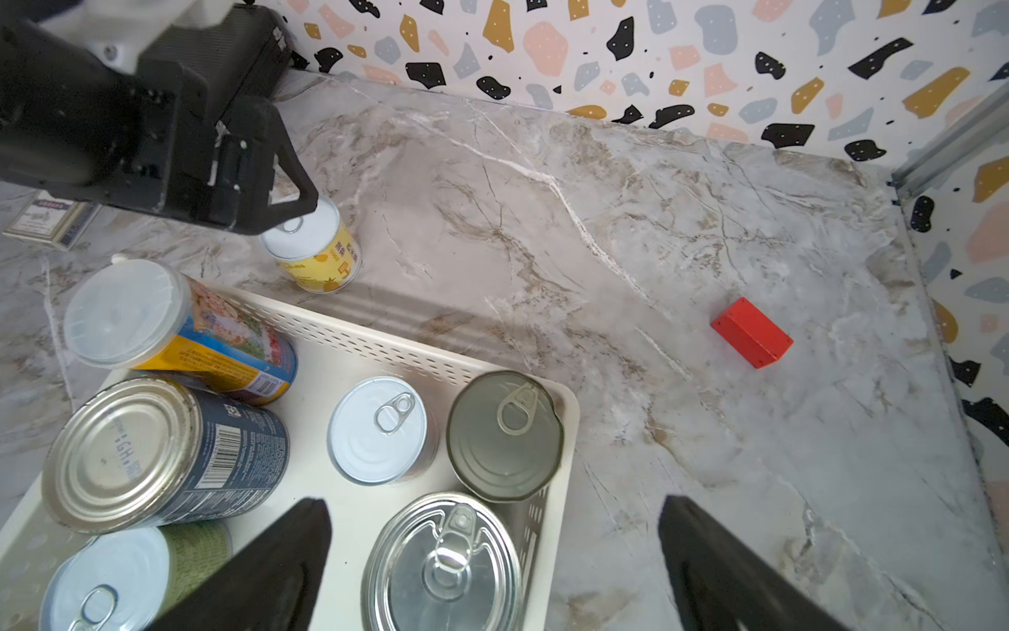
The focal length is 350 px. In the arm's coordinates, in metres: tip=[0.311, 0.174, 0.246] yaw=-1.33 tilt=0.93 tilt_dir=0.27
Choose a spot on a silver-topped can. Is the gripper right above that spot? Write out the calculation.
Silver-topped can: at (442, 563)
Where the gripper would land: (505, 509)
Error right in the image: about -0.034 m
Error up in the image: about -0.026 m
Image right, in the arm's axes = (cos(yaw), sin(yaw)) = (cos(-1.33), sin(-1.33)) = (0.238, -0.971)
Image up, in the arm's axes = (-sin(yaw), cos(yaw)) = (0.971, 0.238)
Move = error right * image right + error up * image up = -0.034 * (0.238, -0.971) + (-0.026) * (0.971, 0.238) = (-0.033, 0.027) m
New position = tip + move = (0.311, 0.174) + (-0.033, 0.027) = (0.278, 0.201) m
Length of the move = sqrt((-0.033)^2 + 0.027^2) = 0.043 m
Lined up (within 0.02 m)? 0.043 >= 0.02, so no
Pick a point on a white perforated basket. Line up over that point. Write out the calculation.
White perforated basket: at (563, 437)
Where the gripper would land: (505, 509)
Error right in the image: about 0.036 m
Error up in the image: about 0.038 m
Image right, in the arm's axes = (cos(yaw), sin(yaw)) = (cos(-1.33), sin(-1.33)) = (0.238, -0.971)
Image up, in the arm's axes = (-sin(yaw), cos(yaw)) = (0.971, 0.238)
Move = error right * image right + error up * image up = 0.036 * (0.238, -0.971) + 0.038 * (0.971, 0.238) = (0.045, -0.026) m
New position = tip + move = (0.311, 0.174) + (0.045, -0.026) = (0.356, 0.148) m
Length of the move = sqrt(0.045^2 + (-0.026)^2) = 0.052 m
Already lined up (within 0.02 m)? 0.052 >= 0.02, so no
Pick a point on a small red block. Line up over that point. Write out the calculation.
Small red block: at (751, 333)
Where the gripper would land: (505, 509)
Error right in the image: about 0.232 m
Error up in the image: about 0.140 m
Image right, in the arm's axes = (cos(yaw), sin(yaw)) = (cos(-1.33), sin(-1.33)) = (0.238, -0.971)
Image up, in the arm's axes = (-sin(yaw), cos(yaw)) = (0.971, 0.238)
Move = error right * image right + error up * image up = 0.232 * (0.238, -0.971) + 0.140 * (0.971, 0.238) = (0.191, -0.192) m
New position = tip + move = (0.311, 0.174) + (0.191, -0.192) = (0.502, -0.018) m
Length of the move = sqrt(0.191^2 + (-0.192)^2) = 0.271 m
Already lined up (within 0.02 m)? 0.271 >= 0.02, so no
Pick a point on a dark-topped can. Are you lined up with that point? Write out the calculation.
Dark-topped can: at (505, 434)
Where the gripper would land: (505, 509)
Error right in the image: about 0.000 m
Error up in the image: about 0.039 m
Image right, in the arm's axes = (cos(yaw), sin(yaw)) = (cos(-1.33), sin(-1.33)) = (0.238, -0.971)
Image up, in the arm's axes = (-sin(yaw), cos(yaw)) = (0.971, 0.238)
Move = error right * image right + error up * image up = 0.000 * (0.238, -0.971) + 0.039 * (0.971, 0.238) = (0.038, 0.009) m
New position = tip + move = (0.311, 0.174) + (0.038, 0.009) = (0.349, 0.183) m
Length of the move = sqrt(0.038^2 + 0.009^2) = 0.039 m
Lined up (within 0.02 m)? 0.039 >= 0.02, so no
